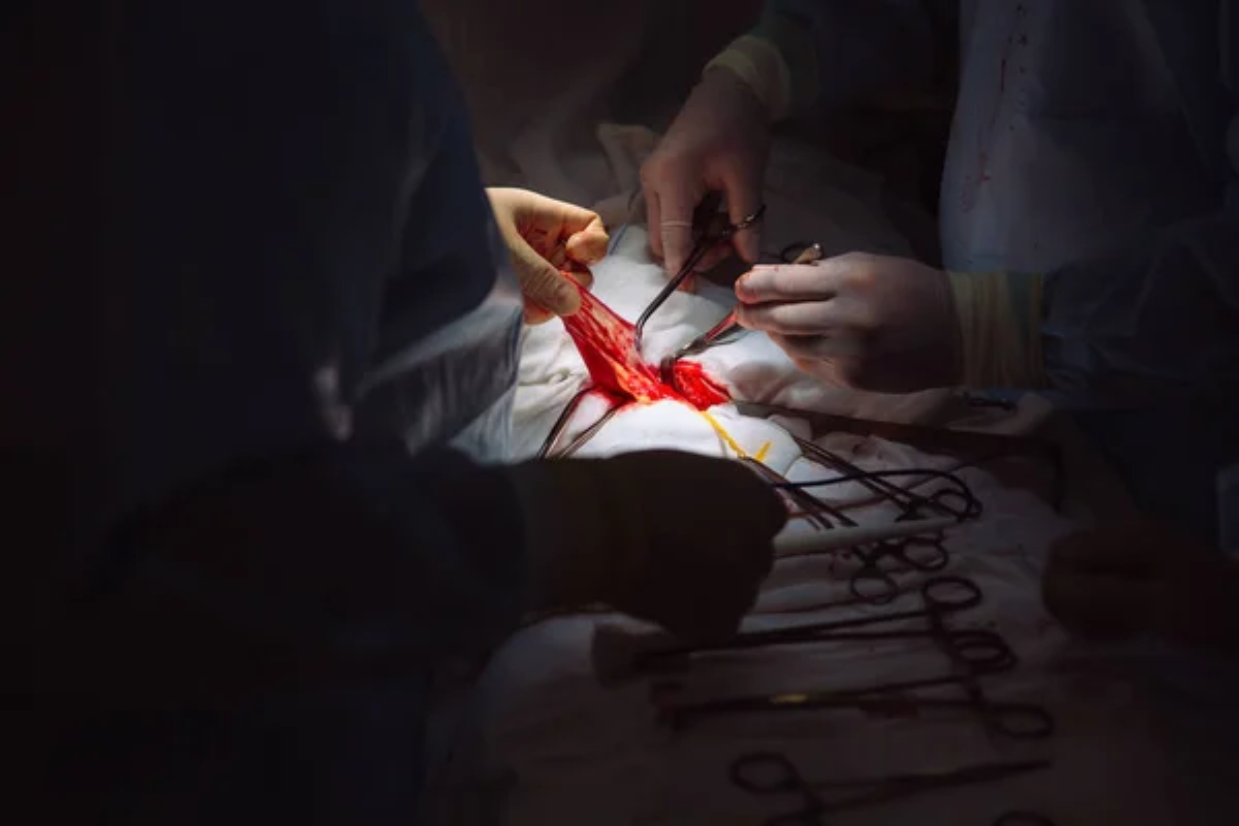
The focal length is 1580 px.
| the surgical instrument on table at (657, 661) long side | 19 cm |
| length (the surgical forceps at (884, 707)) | 17 cm |
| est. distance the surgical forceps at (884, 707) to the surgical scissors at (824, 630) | 6 cm |
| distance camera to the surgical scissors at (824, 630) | 76 cm |
